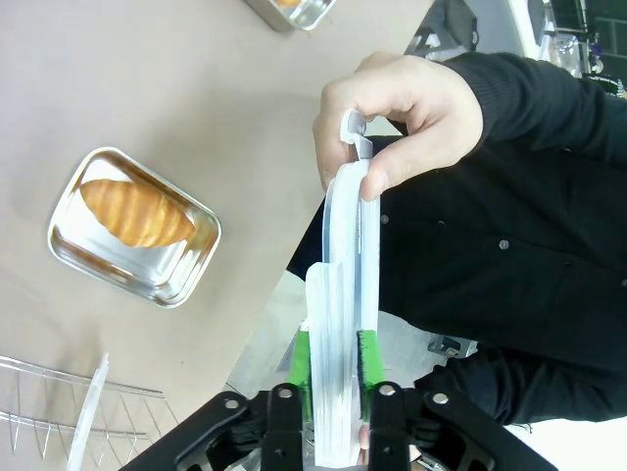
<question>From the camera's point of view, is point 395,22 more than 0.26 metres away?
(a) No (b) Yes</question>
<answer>(b) Yes</answer>
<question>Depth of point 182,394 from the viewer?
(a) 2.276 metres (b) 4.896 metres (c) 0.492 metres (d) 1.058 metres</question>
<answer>(c) 0.492 metres</answer>
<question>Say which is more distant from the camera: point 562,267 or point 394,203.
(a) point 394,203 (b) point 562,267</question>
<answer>(a) point 394,203</answer>
